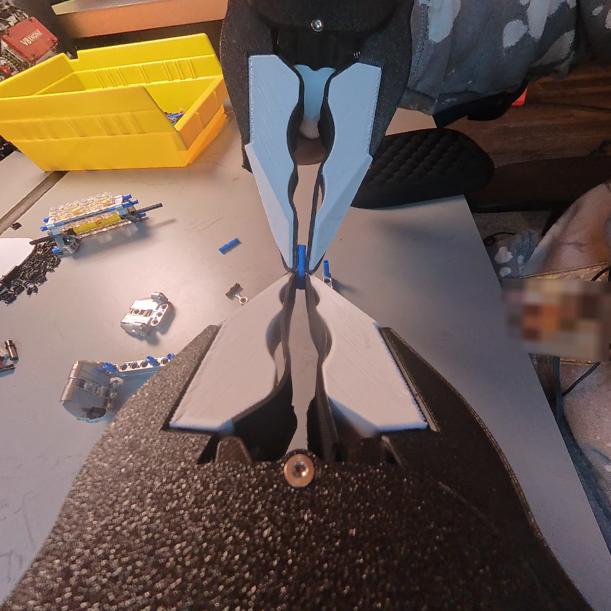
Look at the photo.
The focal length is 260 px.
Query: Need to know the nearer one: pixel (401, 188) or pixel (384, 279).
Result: pixel (384, 279)
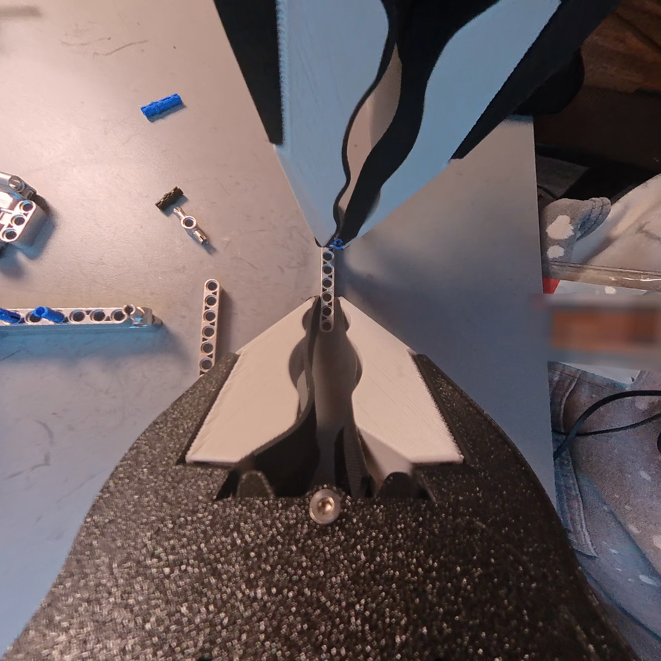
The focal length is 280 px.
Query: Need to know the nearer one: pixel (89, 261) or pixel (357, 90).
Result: pixel (357, 90)
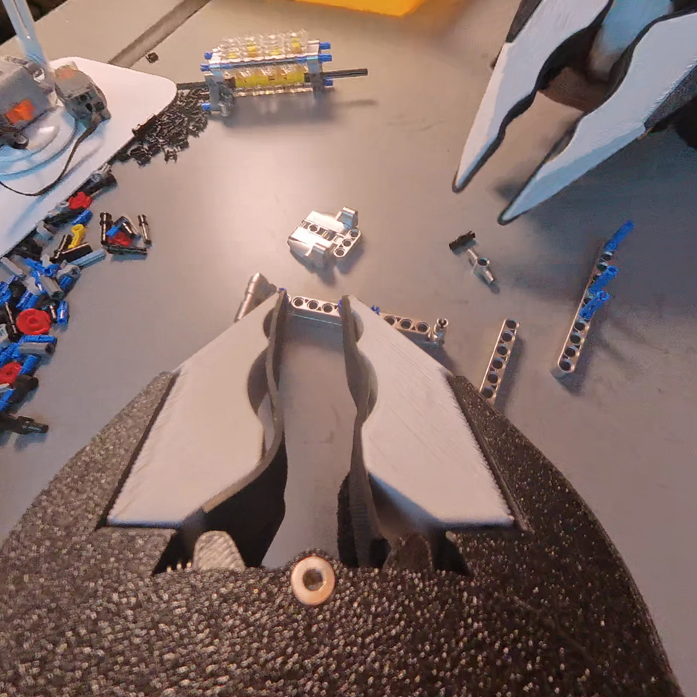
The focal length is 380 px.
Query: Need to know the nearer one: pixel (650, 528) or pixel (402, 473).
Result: pixel (402, 473)
